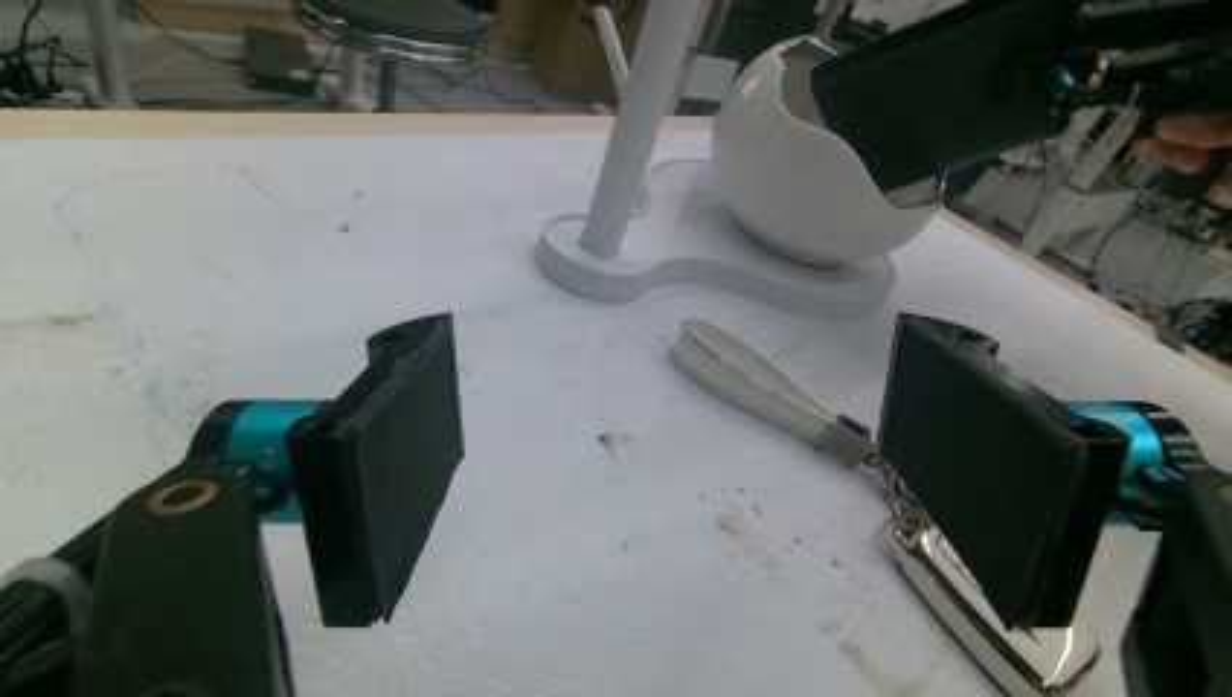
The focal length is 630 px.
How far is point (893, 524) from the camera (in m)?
0.225
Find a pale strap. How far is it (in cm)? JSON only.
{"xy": [742, 373], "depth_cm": 25.6}
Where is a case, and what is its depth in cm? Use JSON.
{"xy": [794, 190], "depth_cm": 31.9}
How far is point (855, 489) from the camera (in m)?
0.245
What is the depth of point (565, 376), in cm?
24.6
